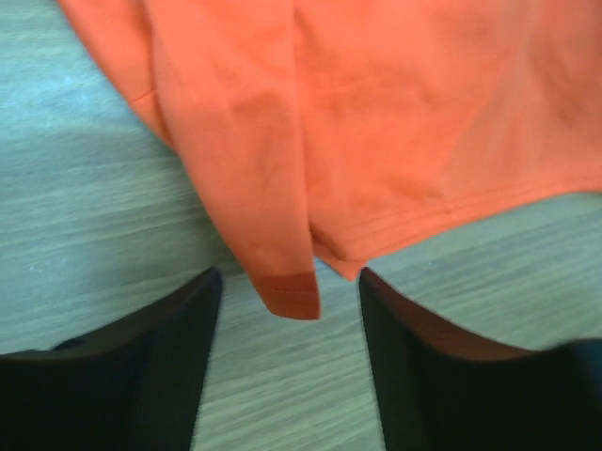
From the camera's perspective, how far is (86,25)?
0.136m

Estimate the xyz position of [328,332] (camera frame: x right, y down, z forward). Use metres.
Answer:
(0.015, 0.059, 0.213)

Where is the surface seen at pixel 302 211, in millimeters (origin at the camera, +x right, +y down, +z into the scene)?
(0, -8, 154)

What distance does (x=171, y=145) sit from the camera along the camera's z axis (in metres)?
0.153

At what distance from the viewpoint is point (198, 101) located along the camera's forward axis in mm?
139

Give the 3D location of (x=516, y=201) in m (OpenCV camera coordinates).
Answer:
(0.142, -0.019, 0.243)

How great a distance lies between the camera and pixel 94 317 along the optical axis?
0.540 ft

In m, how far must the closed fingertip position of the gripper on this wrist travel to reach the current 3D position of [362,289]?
0.031

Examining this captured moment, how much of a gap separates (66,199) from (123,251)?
3.1 centimetres

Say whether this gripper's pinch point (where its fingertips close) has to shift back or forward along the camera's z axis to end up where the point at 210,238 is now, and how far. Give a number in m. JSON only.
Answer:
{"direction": "forward", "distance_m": 0.026}

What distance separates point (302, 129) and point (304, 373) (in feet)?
0.450

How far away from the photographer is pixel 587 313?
305 mm

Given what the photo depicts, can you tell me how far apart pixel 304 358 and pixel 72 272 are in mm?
126

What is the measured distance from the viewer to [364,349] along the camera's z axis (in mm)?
226

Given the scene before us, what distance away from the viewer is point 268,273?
15.8 centimetres

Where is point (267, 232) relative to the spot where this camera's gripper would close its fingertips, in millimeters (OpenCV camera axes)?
(-9, -18, 5)

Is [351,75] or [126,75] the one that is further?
[351,75]

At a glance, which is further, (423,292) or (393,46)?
(423,292)

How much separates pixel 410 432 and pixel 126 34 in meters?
0.162

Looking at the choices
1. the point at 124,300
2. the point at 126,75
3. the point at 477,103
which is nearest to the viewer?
the point at 126,75

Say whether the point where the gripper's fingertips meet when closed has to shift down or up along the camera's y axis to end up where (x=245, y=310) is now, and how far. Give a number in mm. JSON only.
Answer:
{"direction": "down", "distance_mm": 23}

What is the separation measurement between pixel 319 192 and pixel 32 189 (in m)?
0.124

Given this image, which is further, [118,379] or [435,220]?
[435,220]

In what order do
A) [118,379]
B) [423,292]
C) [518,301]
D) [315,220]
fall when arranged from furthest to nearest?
[518,301] > [423,292] > [315,220] > [118,379]

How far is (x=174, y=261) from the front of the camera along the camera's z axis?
0.563ft

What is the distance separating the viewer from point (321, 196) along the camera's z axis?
0.190 m

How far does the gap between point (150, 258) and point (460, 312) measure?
0.655 feet
